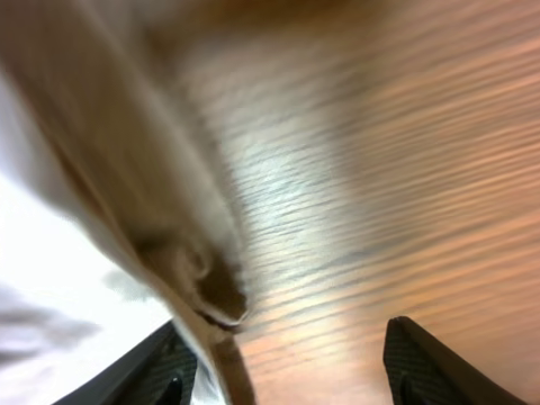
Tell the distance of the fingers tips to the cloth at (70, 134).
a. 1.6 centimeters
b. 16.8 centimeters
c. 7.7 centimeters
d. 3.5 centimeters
c
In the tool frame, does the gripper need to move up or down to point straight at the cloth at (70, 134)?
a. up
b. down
a
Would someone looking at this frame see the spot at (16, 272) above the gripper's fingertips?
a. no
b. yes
b
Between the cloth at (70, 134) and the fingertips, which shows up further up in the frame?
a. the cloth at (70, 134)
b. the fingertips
a
